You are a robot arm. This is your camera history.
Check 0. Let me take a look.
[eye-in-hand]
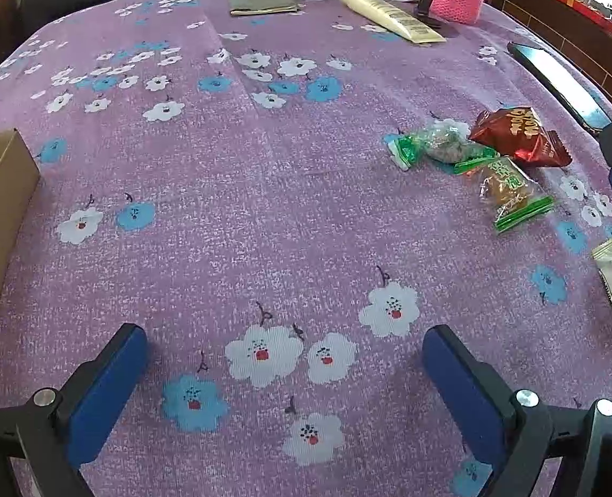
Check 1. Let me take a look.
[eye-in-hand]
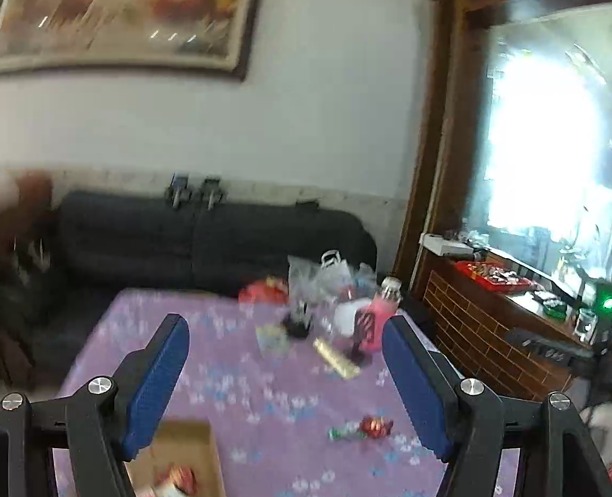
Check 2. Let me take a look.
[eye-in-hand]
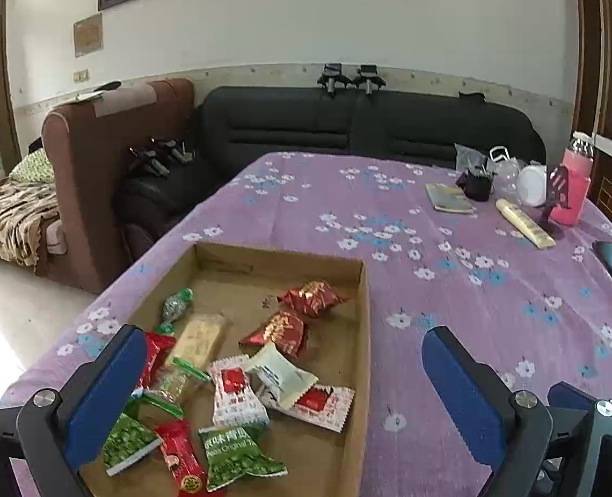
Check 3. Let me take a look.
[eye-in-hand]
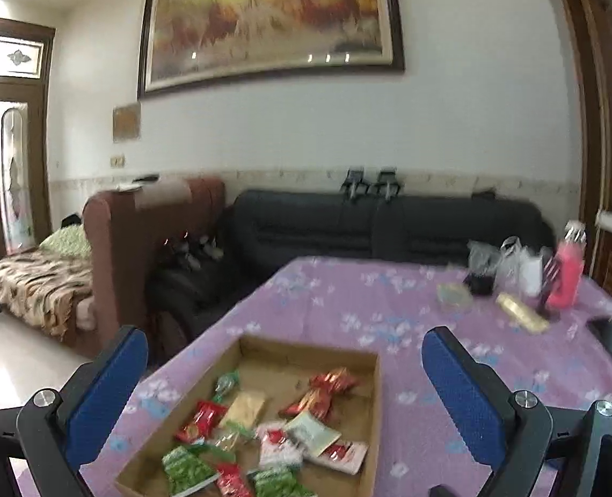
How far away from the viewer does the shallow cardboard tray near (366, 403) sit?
37.8 centimeters
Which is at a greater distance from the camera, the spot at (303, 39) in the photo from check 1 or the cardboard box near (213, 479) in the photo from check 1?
the spot at (303, 39) in the photo from check 1
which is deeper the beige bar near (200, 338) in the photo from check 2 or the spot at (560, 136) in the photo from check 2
the spot at (560, 136) in the photo from check 2
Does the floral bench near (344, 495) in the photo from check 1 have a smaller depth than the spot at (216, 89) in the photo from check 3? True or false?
true
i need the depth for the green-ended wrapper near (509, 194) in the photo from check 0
14.4 centimeters
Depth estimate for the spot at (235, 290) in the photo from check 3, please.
164.2 centimeters
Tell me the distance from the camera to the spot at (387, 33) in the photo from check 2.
144.4 centimeters
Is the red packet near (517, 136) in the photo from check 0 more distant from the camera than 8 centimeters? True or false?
true
